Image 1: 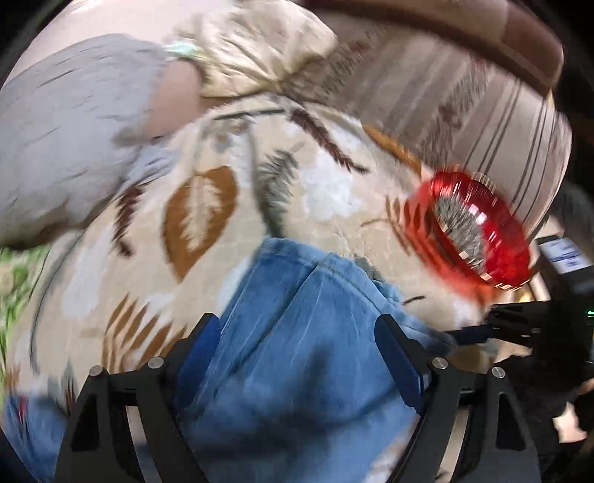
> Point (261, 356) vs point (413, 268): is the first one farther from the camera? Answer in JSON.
{"answer": false}
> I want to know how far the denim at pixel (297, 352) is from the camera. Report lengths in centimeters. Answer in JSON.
{"answer_cm": 16.5}
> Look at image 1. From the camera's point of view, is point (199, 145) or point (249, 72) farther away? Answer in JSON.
{"answer": "point (249, 72)"}
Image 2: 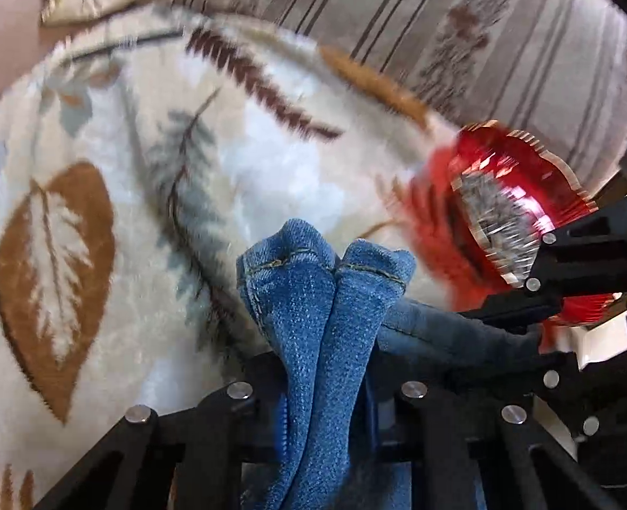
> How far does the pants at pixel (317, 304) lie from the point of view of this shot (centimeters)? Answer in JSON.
{"answer_cm": 9.9}
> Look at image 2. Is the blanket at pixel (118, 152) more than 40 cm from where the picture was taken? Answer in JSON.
{"answer": false}
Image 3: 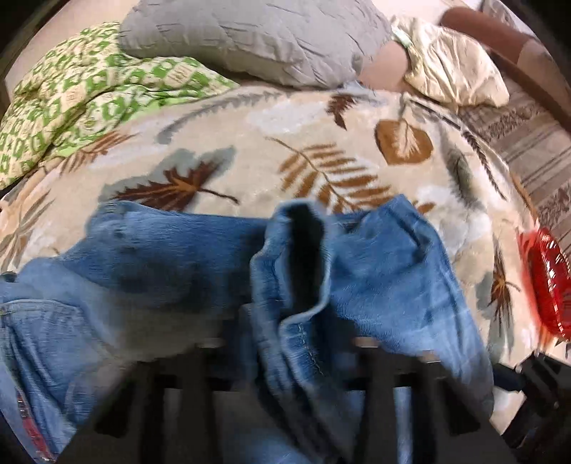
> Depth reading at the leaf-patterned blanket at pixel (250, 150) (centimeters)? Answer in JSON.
{"answer_cm": 21.6}
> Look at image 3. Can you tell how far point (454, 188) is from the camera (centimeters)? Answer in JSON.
{"answer_cm": 22.4}
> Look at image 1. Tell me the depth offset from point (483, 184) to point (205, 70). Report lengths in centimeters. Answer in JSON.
{"answer_cm": 8.7}
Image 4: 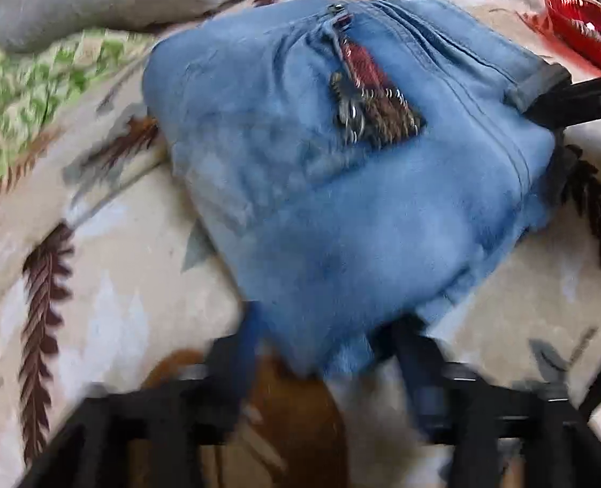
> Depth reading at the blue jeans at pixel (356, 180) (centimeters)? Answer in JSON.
{"answer_cm": 11.9}
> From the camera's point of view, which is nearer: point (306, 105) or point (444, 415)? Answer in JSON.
{"answer": "point (444, 415)"}
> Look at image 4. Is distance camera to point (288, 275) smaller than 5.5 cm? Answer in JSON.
{"answer": false}
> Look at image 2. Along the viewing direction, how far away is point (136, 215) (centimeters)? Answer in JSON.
{"answer_cm": 19.5}
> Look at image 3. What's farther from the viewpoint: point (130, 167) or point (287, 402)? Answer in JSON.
{"answer": "point (130, 167)"}
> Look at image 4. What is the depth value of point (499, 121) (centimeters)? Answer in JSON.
{"answer_cm": 12.2}
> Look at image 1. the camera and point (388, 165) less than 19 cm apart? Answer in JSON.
{"answer": false}
